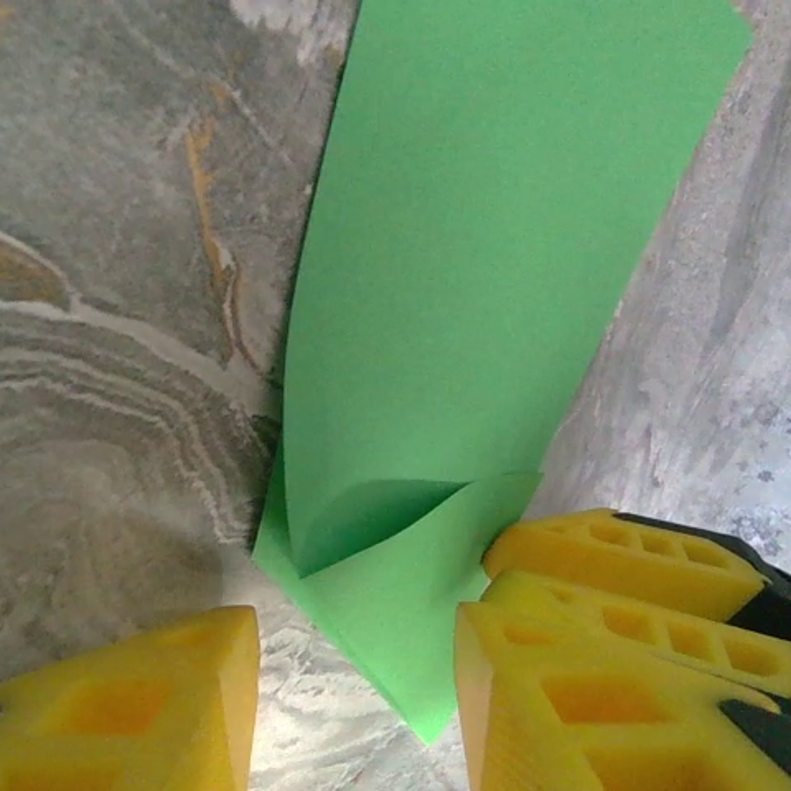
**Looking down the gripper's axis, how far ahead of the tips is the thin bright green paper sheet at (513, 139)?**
The thin bright green paper sheet at (513, 139) is 3.7 centimeters ahead.

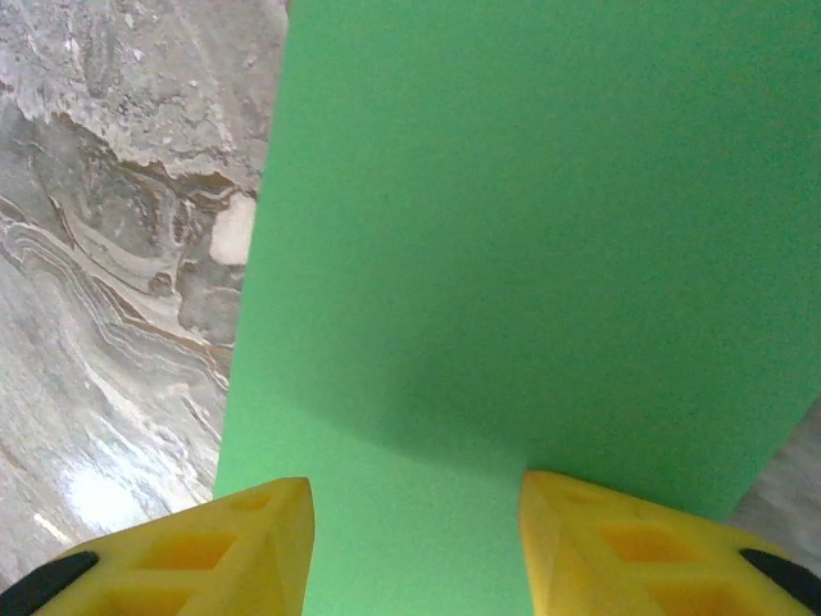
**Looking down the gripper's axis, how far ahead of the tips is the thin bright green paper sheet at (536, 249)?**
The thin bright green paper sheet at (536, 249) is 0.9 centimeters ahead.

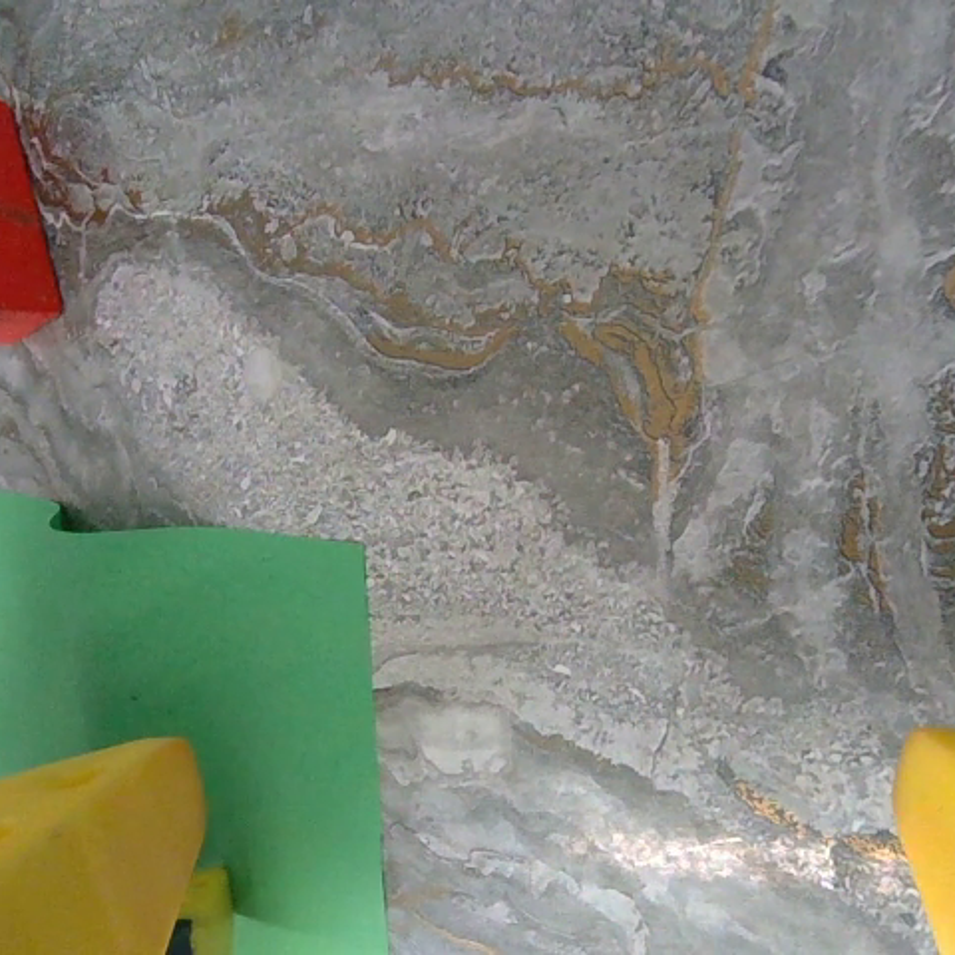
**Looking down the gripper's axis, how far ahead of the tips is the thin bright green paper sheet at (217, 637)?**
The thin bright green paper sheet at (217, 637) is 9.2 centimeters ahead.

